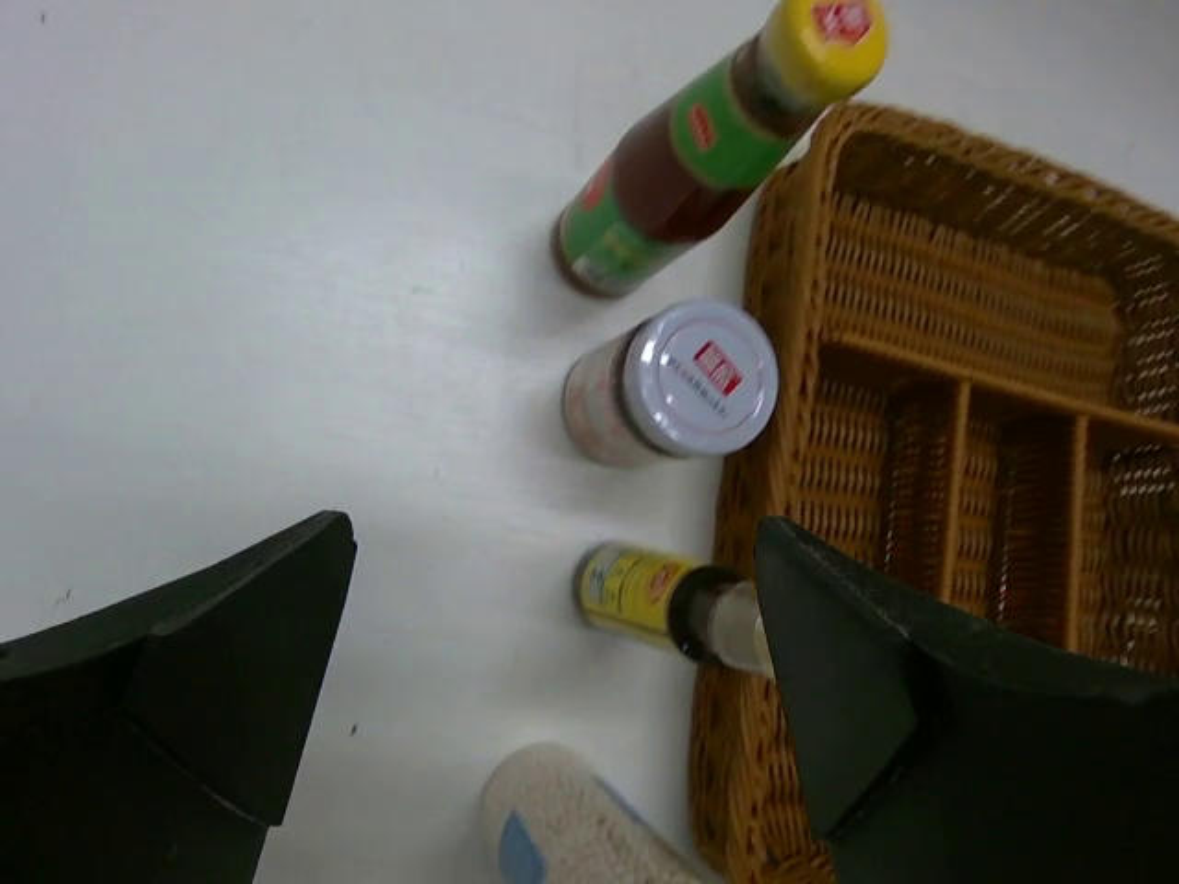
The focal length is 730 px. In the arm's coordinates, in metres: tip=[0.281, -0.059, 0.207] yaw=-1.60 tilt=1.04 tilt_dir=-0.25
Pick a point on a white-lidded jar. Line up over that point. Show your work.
White-lidded jar: pixel (686, 385)
Going straight down, the gripper lands at: (418, 532)
Offset right in the picture ≈ 0.084 m
Offset up in the picture ≈ 0.055 m
Picture right, in the arm's axes = (cos(yaw), sin(yaw)) = (cos(-1.60), sin(-1.60)) = (-0.029, -1.000)
Picture up, in the arm's axes = (-sin(yaw), cos(yaw)) = (1.000, -0.029)
Move = offset right × picture right + offset up × picture up = 0.084 × (-0.029, -1.000) + 0.055 × (1.000, -0.029) = (0.053, -0.086) m
New position = tip + move = (0.281, -0.059) + (0.053, -0.086) = (0.334, -0.145) m
Length of the move = √(0.053² + (-0.086)²) = 0.101 m
Lined up before moving (within 0.02 m)? 0.101 ≥ 0.02, so no
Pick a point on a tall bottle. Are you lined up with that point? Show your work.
Tall bottle: pixel (686, 166)
Going straight down, the gripper lands at: (418, 532)
Offset right in the picture ≈ 0.068 m
Offset up in the picture ≈ 0.124 m
Picture right, in the arm's axes = (cos(yaw), sin(yaw)) = (cos(-1.60), sin(-1.60)) = (-0.029, -1.000)
Picture up, in the arm's axes = (-sin(yaw), cos(yaw)) = (1.000, -0.029)
Move = offset right × picture right + offset up × picture up = 0.068 × (-0.029, -1.000) + 0.124 × (1.000, -0.029) = (0.122, -0.072) m
New position = tip + move = (0.281, -0.059) + (0.122, -0.072) = (0.403, -0.131) m
Length of the move = √(0.122² + (-0.072)²) = 0.142 m
Lined up (within 0.02 m)? 0.142 ≥ 0.02, so no
